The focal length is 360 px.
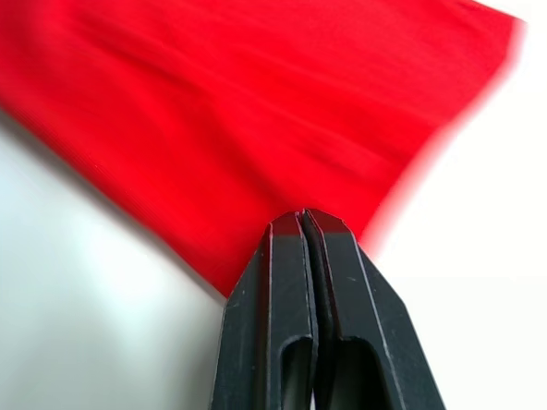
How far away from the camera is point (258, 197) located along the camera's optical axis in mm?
103

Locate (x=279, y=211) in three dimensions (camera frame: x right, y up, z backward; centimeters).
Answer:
(0.2, -0.2, -10.1)

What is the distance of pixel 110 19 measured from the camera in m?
0.13

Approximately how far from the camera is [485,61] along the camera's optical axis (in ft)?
0.50

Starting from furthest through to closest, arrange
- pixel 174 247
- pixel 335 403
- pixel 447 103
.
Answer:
1. pixel 447 103
2. pixel 174 247
3. pixel 335 403

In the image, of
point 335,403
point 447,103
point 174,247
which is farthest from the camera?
point 447,103

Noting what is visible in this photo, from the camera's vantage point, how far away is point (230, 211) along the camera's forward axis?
0.329 ft

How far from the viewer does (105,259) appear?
10.2cm

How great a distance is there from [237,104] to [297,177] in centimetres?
3.2

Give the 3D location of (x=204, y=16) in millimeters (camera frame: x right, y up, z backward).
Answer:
(-26, 71, -137)

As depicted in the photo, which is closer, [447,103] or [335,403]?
[335,403]

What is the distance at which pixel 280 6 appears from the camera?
0.15 meters

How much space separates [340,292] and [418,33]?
5.38 inches

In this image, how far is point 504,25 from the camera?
6.59 inches

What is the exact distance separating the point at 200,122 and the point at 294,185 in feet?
0.12

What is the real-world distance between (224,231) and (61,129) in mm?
60

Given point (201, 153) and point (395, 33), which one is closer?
point (201, 153)

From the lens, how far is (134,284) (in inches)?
3.89

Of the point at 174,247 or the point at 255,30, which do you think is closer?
the point at 174,247

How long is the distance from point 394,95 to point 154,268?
0.10m

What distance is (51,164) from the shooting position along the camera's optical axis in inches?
4.24

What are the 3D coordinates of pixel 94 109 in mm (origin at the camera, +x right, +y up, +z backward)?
(-56, 30, -113)
